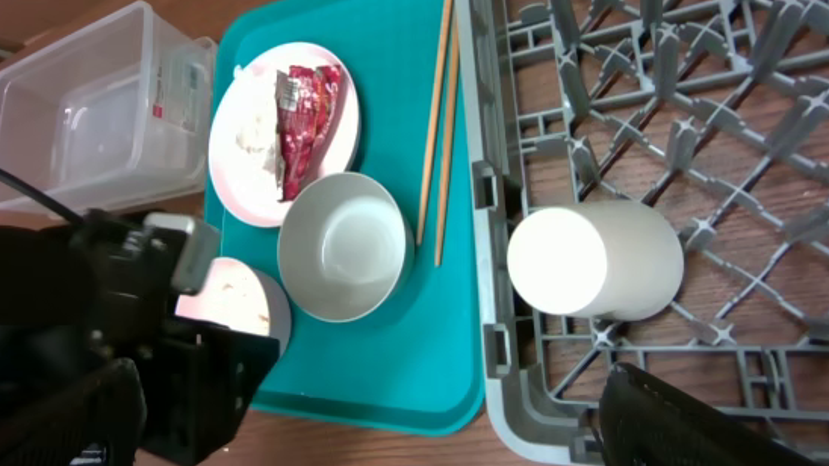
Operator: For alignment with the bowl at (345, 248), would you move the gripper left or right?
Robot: left
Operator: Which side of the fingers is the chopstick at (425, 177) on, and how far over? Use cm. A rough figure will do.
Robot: 4 centimetres to the right
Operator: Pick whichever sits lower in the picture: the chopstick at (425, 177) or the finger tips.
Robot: the finger tips
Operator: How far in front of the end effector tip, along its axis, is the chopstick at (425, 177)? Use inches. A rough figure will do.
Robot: roughly 12 inches
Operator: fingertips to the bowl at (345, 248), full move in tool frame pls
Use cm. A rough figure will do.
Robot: 2 centimetres to the left, 14 centimetres down and 31 centimetres forward
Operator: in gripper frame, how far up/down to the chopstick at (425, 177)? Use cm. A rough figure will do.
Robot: 8 centimetres down
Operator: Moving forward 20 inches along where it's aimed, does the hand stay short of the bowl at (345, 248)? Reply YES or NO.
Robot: NO
